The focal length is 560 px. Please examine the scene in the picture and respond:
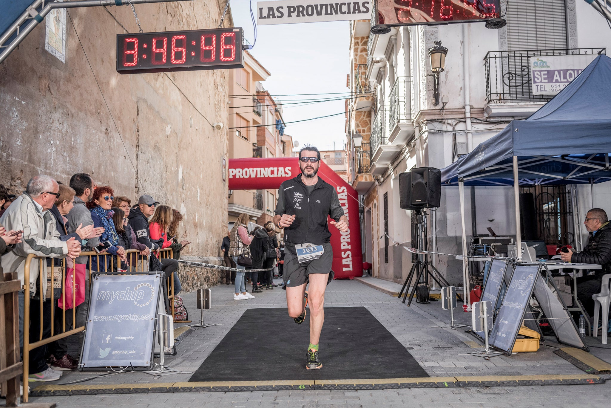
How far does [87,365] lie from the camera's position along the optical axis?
4969mm

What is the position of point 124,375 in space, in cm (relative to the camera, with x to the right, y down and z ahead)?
(-158, 150, 488)

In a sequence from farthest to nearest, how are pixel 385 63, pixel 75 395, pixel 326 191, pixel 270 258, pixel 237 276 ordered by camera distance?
pixel 385 63, pixel 270 258, pixel 237 276, pixel 326 191, pixel 75 395

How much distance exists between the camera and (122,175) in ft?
36.0

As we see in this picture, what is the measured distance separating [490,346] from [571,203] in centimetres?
739

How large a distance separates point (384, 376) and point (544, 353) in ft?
6.32

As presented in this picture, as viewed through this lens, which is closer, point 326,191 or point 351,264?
point 326,191

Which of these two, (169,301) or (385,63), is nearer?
(169,301)

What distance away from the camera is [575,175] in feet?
29.8

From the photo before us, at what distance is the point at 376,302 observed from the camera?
11219mm

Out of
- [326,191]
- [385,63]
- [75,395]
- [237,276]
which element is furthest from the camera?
[385,63]

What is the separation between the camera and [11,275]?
3.99m

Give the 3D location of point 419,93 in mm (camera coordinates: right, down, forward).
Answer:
(2803, -2718, 13789)

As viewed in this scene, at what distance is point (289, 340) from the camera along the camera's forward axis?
21.6 ft

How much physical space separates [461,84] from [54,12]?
8.63 m

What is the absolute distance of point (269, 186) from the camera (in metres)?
21.6

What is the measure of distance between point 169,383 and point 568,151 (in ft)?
15.8

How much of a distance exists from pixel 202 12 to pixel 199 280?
837cm

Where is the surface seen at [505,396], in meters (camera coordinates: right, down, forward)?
(1.48, 1.42, 4.12)

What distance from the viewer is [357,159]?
24781 millimetres

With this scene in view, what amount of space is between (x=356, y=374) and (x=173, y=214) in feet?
17.2

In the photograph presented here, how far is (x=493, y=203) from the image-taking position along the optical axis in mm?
12570

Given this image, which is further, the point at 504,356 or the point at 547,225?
the point at 547,225
